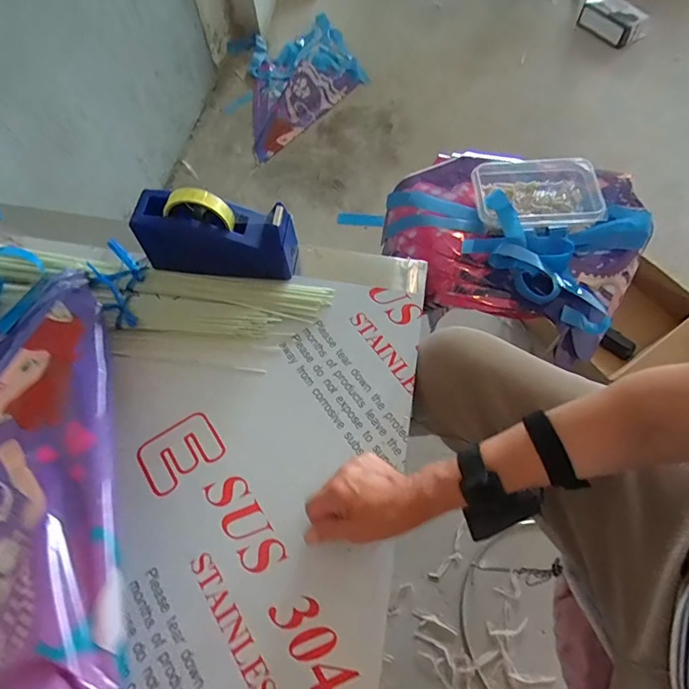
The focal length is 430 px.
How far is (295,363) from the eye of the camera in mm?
568

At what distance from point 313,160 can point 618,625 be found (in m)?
1.363

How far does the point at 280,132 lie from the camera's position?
4.737 feet

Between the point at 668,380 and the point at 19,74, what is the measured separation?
3.720 feet

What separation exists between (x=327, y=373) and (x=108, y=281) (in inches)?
13.33

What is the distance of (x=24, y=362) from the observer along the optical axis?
0.497 metres

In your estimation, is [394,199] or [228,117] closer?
[394,199]

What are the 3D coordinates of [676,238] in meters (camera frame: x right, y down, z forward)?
(0.849, -0.271, 1.108)

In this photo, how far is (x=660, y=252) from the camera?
44.11 inches

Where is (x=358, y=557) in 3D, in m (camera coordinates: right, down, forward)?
(0.015, 0.230, 0.469)

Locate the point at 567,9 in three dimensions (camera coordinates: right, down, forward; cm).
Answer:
(81.1, -122.1, 157.9)

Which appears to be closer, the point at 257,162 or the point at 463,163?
the point at 463,163

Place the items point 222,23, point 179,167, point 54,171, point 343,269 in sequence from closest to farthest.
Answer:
1. point 343,269
2. point 54,171
3. point 179,167
4. point 222,23

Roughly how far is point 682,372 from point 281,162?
1.323 meters

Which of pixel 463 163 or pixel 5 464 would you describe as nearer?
pixel 5 464

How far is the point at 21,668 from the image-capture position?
0.317 m

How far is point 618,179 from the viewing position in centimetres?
68.9

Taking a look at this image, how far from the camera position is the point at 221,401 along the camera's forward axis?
0.547 m

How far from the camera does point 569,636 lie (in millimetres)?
455

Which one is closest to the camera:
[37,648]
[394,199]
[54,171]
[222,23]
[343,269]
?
[37,648]

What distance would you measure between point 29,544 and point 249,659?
0.763 ft

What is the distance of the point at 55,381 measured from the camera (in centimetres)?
48.5

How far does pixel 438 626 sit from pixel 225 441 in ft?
1.985
